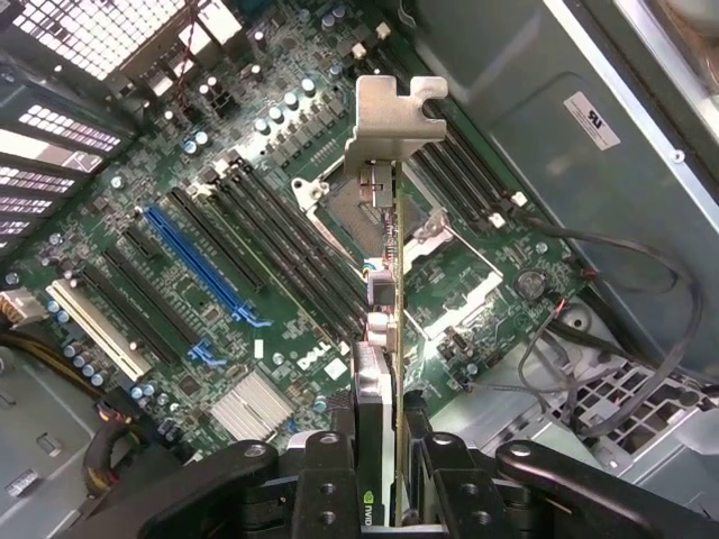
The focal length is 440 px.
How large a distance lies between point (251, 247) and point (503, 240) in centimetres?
17.7

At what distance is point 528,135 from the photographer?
0.263 metres

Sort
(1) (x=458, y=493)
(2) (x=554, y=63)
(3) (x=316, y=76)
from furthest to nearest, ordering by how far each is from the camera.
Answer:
(3) (x=316, y=76) → (2) (x=554, y=63) → (1) (x=458, y=493)

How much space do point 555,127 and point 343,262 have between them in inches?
6.15

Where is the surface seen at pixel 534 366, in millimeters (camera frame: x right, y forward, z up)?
(137, 343, -71)

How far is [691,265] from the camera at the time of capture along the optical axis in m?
0.213

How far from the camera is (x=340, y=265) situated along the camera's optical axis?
31.2cm

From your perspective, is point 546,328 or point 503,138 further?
point 546,328

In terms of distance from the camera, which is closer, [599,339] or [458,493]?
[458,493]

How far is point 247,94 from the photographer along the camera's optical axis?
0.985 ft

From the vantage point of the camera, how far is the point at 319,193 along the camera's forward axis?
30.4 cm

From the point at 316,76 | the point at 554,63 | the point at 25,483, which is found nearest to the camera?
the point at 554,63

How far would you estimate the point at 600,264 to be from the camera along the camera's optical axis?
0.989 ft

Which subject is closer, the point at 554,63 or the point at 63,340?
the point at 554,63

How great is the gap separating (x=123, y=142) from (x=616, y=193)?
0.986 feet

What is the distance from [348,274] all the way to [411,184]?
3.03 inches

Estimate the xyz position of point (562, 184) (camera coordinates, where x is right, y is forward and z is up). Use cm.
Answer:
(12.6, 27.2, 5.6)

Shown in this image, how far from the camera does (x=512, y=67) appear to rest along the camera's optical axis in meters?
0.229

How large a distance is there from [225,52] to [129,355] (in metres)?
0.213

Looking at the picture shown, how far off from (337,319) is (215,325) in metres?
0.087

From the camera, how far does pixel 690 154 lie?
16.7 cm

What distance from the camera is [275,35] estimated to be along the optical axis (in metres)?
0.298

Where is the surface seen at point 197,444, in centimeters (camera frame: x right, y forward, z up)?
(-11.8, 32.2, -12.4)
